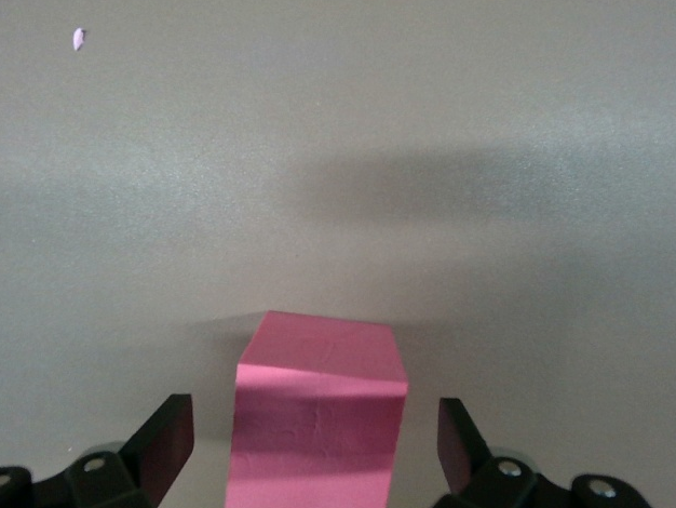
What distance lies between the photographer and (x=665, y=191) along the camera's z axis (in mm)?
193

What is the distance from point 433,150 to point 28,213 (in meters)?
0.188

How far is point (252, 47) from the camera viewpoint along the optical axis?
18.3cm

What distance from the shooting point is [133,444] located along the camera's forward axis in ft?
0.381

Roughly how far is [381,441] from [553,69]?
17.3 centimetres

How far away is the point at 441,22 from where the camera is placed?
181 mm

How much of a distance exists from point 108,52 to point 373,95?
117 mm

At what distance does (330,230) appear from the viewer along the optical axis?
0.195 metres

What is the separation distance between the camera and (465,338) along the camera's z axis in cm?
20.4

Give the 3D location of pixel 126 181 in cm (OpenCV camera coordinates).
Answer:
(-9.6, -3.3, 19.1)

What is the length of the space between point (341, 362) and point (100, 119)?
150 millimetres

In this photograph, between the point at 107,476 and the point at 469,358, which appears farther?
the point at 469,358

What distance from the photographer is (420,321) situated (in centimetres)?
20.3

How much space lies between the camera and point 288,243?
0.196 meters

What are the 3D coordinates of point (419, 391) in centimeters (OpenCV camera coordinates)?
(4.1, 6.9, 20.8)

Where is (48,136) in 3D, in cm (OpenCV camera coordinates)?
(-13.0, -5.2, 18.8)

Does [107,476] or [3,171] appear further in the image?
[3,171]

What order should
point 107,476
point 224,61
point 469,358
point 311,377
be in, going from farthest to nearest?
point 469,358
point 224,61
point 311,377
point 107,476

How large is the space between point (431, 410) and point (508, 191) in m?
0.114

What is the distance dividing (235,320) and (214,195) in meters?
0.060

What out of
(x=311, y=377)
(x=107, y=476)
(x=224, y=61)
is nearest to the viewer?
(x=107, y=476)

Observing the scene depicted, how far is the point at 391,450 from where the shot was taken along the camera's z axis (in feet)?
0.485
